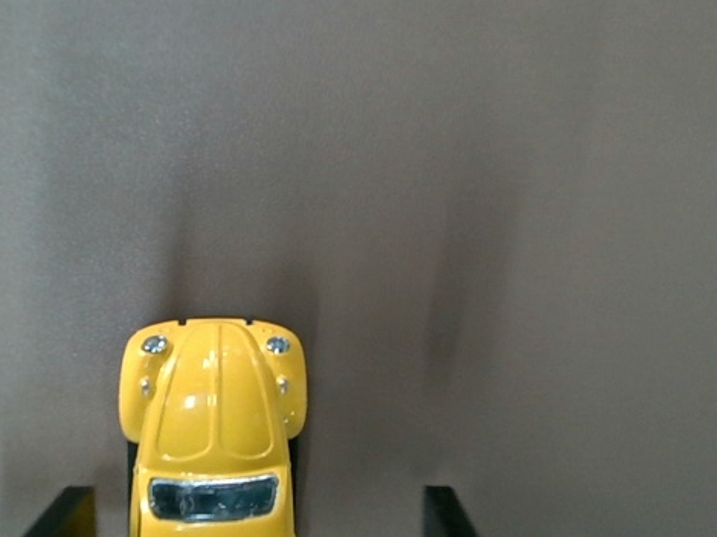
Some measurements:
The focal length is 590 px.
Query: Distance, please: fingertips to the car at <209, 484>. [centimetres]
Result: approximately 4.2 cm
